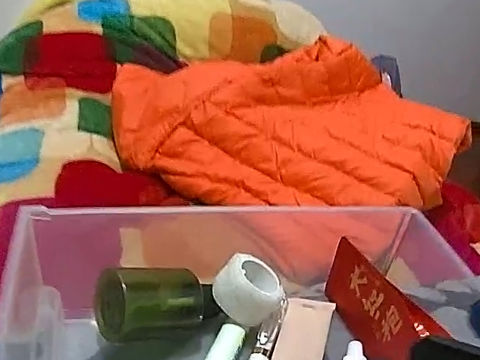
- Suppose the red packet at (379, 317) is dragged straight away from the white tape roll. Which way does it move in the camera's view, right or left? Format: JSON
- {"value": "right"}
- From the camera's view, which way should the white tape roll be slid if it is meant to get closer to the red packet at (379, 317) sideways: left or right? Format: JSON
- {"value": "right"}
